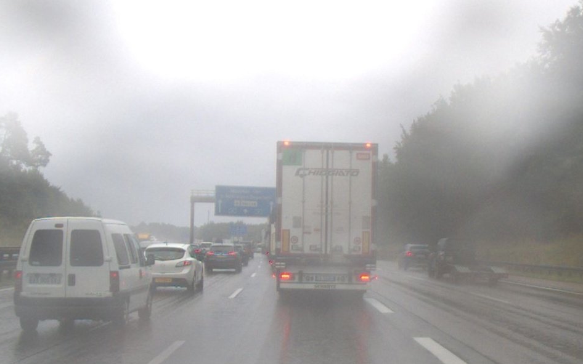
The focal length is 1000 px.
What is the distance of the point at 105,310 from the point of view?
16242mm

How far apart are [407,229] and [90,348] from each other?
11058 mm

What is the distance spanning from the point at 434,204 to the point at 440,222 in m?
0.46

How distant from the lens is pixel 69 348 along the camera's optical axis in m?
16.2

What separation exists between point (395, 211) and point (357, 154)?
1.70 meters

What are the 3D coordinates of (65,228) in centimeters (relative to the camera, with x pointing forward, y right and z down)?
(1643, -369, 73)

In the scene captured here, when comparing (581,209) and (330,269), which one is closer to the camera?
(330,269)

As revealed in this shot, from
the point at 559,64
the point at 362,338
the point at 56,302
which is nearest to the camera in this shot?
the point at 56,302

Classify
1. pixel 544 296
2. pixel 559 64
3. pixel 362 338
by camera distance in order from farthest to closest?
pixel 559 64 → pixel 544 296 → pixel 362 338

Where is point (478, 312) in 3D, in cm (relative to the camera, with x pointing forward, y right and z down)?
(3932, 746, 496)

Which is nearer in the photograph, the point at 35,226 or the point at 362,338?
the point at 35,226

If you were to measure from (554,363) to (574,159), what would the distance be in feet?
186

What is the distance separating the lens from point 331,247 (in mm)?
25270

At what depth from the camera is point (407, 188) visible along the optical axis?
25.2m

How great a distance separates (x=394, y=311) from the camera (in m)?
22.6

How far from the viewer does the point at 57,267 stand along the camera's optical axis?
16302 millimetres

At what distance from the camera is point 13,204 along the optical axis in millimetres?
16316

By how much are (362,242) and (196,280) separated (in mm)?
6924

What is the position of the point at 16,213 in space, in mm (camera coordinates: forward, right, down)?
(16366, -4461, 495)

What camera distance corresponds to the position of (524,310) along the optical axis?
39.0 meters

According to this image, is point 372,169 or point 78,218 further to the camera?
point 372,169

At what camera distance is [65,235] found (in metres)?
16.4

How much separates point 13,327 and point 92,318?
4.09 feet
